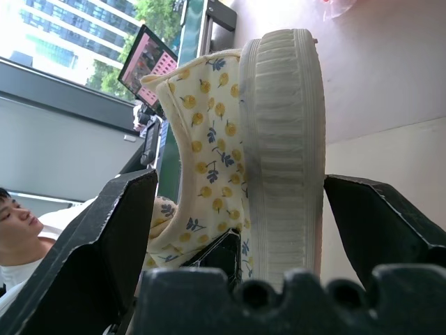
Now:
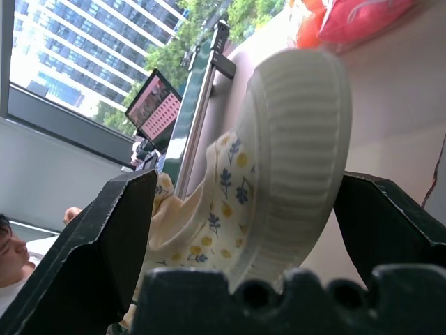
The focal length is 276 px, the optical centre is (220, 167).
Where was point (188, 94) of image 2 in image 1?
[182, 57]
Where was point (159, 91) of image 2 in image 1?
[152, 51]
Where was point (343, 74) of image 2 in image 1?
moved
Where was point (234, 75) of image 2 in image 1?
[235, 26]
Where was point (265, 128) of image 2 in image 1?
moved
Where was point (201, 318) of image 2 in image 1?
on the gripper
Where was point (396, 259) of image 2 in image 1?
on the gripper
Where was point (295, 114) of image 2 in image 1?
moved
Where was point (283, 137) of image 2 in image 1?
moved
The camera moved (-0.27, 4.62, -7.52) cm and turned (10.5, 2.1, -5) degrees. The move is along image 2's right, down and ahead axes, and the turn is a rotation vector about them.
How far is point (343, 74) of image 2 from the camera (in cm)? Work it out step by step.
Same point in image 1: it moved, so can't triangulate
Estimated depth ≈ 7.7 cm
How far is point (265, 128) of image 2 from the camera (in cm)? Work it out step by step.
Same point in image 1: it moved, so can't triangulate
Estimated depth ≈ 8.2 cm
